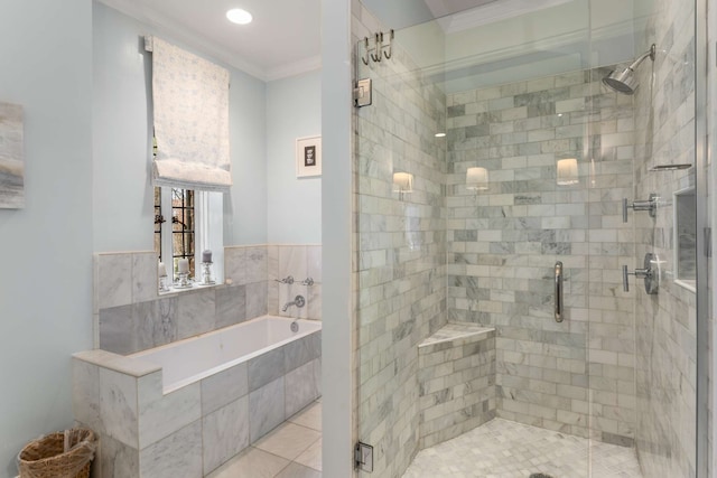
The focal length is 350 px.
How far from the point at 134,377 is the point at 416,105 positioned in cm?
207

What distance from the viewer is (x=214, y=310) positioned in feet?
10.0

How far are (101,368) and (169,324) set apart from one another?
2.93 feet

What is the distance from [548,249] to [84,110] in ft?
9.54

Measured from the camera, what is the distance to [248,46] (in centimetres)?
312

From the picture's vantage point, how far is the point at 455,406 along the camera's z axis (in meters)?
2.19

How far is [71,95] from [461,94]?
92.9 inches

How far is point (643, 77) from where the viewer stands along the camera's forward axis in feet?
4.86

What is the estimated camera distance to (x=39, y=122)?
1.84m

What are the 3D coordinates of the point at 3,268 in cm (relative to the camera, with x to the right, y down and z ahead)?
(-170, 14, 170)

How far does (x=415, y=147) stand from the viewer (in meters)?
2.18

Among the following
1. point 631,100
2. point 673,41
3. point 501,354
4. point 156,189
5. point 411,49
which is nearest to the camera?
point 673,41

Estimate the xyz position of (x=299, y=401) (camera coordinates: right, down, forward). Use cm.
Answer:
(-45, 124, 271)

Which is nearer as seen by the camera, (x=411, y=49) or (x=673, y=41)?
(x=673, y=41)

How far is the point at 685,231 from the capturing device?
42.9 inches

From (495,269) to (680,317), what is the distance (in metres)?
1.32

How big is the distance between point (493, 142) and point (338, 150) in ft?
4.47

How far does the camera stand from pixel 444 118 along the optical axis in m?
2.46

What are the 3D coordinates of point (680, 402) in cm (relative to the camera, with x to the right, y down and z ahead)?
(104, 53, 114)

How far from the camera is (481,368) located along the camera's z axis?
7.57 feet

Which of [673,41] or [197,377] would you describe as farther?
[197,377]

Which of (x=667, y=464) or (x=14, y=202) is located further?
(x=14, y=202)

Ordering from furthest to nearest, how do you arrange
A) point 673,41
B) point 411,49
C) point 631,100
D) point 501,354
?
point 501,354 > point 411,49 > point 631,100 > point 673,41
